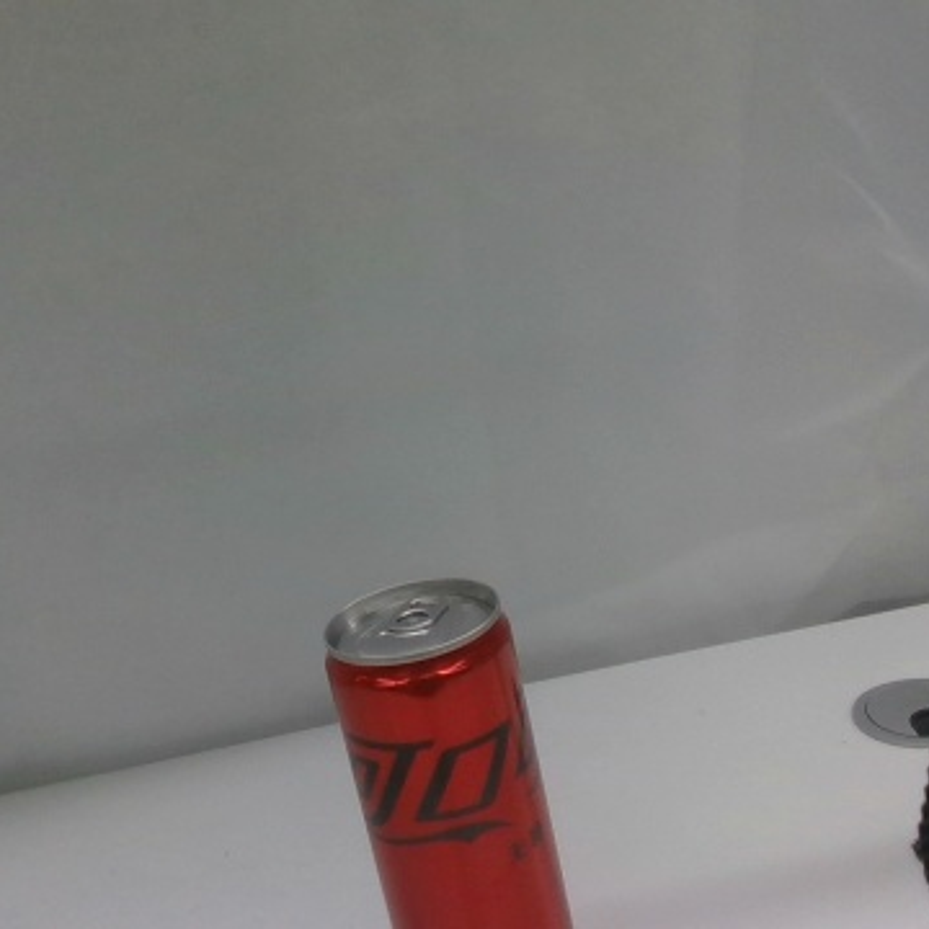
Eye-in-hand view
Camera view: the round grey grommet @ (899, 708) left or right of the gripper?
right
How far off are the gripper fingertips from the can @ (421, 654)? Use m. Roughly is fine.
about 0.18 m
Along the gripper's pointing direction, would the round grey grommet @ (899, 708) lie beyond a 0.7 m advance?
no
